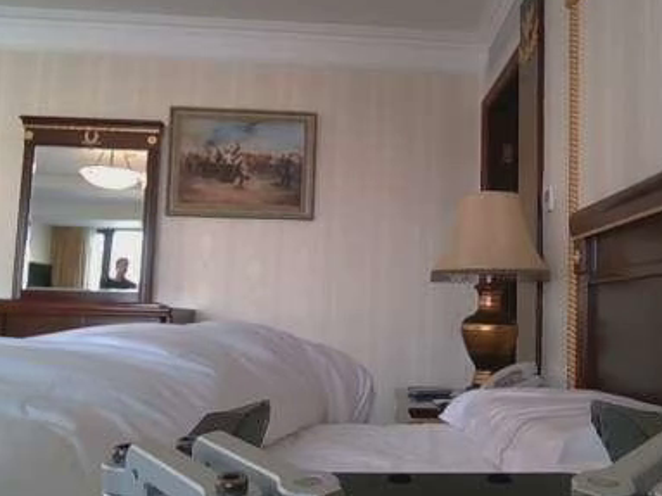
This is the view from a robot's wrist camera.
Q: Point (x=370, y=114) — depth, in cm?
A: 376.8 cm
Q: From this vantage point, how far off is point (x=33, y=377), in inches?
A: 37.3 in
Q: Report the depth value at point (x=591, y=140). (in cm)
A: 201.3 cm
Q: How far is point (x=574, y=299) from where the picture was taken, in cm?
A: 210.7 cm
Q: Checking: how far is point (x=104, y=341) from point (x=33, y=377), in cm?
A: 22.8 cm
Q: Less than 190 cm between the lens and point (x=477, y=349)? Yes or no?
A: no
